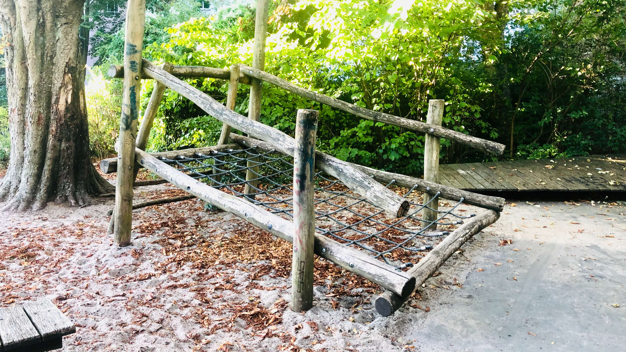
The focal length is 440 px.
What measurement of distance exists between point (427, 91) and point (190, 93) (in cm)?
427

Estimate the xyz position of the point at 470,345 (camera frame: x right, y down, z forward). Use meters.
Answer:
(0.95, 1.02, 2.65)

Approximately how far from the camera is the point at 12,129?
519cm

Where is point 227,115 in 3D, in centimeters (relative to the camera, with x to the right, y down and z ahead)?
(-65, -46, 336)

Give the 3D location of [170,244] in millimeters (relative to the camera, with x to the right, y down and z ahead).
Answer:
(-1366, 660, 4242)

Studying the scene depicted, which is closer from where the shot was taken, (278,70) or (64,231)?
(64,231)

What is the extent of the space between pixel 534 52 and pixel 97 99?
8.37 meters

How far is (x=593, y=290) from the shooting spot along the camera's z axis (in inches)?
136

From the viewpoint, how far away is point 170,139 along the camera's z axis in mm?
7180

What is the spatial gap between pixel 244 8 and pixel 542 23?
6.66 metres

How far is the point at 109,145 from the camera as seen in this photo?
8.89 metres

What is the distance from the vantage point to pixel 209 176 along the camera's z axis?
13.4 ft

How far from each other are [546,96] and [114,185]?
7.71 metres

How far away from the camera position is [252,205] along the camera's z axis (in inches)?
126

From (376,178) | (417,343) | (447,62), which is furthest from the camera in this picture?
(447,62)

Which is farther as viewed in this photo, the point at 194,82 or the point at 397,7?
the point at 194,82

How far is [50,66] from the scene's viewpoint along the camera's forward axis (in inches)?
199

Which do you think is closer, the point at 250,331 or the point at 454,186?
the point at 250,331

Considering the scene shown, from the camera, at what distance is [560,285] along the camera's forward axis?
11.6ft

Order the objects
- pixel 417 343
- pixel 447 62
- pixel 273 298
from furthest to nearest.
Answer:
1. pixel 447 62
2. pixel 273 298
3. pixel 417 343

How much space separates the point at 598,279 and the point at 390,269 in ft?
7.38

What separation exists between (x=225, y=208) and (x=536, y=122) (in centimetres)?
729

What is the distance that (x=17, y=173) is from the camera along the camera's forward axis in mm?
5207
